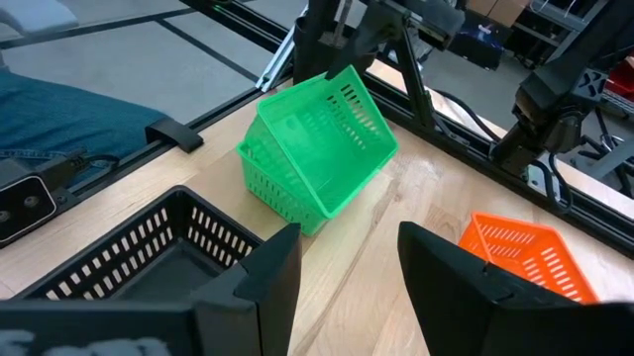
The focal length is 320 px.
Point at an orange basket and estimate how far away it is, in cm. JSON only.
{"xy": [520, 245], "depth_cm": 35.9}
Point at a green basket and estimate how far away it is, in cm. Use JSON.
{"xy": [318, 146], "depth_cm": 37.4}
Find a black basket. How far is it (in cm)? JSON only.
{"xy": [165, 275], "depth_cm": 25.6}
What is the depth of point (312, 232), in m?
0.306
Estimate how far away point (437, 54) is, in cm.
308.2
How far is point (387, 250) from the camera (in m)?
0.337
